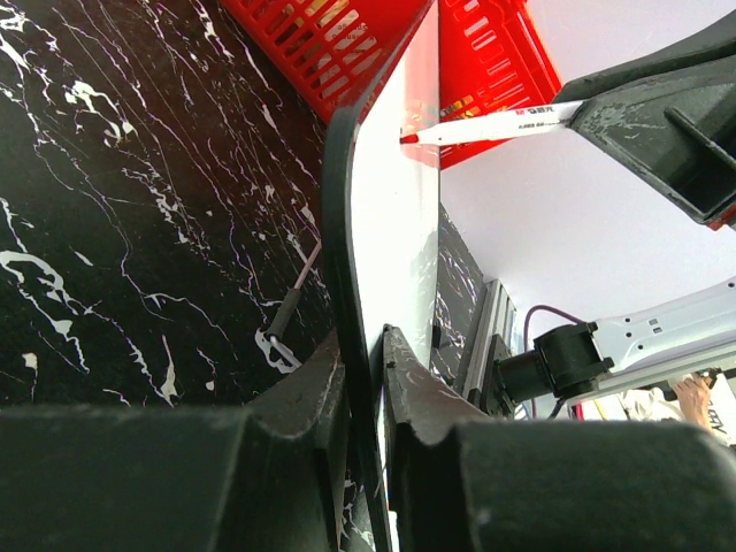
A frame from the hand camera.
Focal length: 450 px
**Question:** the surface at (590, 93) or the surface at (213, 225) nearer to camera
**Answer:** the surface at (590, 93)

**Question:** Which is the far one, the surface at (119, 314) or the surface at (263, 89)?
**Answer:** the surface at (263, 89)

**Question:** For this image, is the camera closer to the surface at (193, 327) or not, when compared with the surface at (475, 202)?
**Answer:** yes

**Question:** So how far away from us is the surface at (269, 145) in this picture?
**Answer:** ~42.2cm

